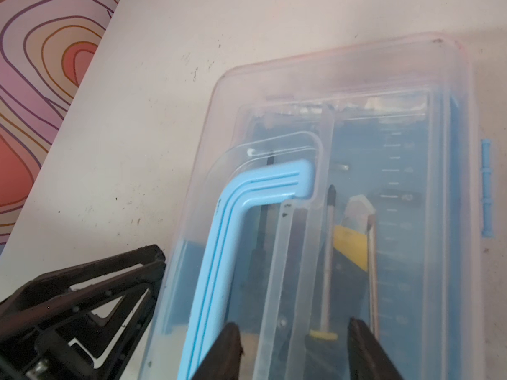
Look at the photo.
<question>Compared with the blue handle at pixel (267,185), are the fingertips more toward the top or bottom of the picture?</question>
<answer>Bottom</answer>
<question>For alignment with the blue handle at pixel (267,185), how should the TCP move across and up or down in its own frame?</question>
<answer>Left: 0.9 cm, up: 2.2 cm</answer>
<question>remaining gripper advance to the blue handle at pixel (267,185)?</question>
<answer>5.9 cm</answer>
